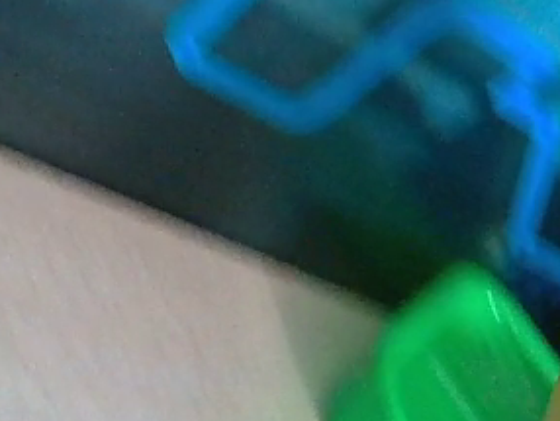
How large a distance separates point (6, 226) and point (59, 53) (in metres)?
0.127

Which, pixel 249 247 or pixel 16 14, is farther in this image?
pixel 249 247

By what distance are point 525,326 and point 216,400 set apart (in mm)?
326

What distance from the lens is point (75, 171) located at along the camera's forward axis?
57.9 cm

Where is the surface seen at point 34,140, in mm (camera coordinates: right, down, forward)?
(-182, -52, 546)

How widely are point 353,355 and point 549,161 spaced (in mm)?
239

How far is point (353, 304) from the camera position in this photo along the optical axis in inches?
30.09

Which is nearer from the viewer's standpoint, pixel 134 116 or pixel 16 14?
pixel 16 14

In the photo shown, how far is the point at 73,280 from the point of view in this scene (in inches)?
21.08

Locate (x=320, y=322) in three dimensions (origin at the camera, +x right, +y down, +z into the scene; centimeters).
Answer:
(3.3, 9.8, 71.3)

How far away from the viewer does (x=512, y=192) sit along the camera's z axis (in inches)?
25.97

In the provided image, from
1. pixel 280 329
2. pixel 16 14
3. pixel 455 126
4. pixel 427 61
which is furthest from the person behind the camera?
pixel 280 329

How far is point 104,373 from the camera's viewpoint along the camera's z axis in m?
0.516

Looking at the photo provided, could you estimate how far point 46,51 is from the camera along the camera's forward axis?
1.588ft

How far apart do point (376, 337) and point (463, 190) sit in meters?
0.185

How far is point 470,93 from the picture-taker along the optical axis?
22.16 inches

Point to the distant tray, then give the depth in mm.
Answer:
[439,408], 757 mm

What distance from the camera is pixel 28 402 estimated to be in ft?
1.525
